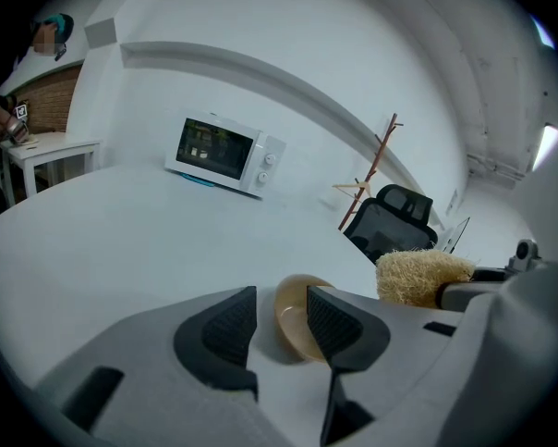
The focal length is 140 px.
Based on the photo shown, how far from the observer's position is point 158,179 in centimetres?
35.8

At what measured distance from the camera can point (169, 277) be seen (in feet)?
0.476

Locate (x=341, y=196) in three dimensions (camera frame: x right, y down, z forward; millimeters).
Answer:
(578, -247, 1210)

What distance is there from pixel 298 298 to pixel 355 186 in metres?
1.059

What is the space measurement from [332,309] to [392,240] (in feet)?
2.654

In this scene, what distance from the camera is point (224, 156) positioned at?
46.4 centimetres

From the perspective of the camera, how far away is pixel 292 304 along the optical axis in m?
0.177

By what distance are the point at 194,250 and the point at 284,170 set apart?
0.922 metres

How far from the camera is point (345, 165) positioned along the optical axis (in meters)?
1.068

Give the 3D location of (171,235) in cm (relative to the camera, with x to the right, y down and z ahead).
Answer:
(-18.3, 2.2, 20.4)

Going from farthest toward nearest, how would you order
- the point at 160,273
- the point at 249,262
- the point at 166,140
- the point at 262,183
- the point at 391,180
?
the point at 391,180 → the point at 166,140 → the point at 262,183 → the point at 249,262 → the point at 160,273

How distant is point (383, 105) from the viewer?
738mm

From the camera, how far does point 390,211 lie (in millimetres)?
695

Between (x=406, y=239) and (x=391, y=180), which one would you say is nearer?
(x=406, y=239)

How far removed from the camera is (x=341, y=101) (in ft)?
2.307

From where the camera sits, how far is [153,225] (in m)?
0.200

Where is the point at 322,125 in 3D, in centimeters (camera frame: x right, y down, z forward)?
(32.8, -73.6, 88.6)

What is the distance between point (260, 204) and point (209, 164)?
249mm

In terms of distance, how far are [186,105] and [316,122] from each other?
922mm

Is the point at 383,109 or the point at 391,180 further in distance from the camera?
the point at 391,180

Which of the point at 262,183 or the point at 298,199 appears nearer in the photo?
the point at 262,183

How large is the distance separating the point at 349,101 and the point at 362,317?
1192 mm

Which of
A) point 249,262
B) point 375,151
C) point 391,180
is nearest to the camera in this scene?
point 249,262
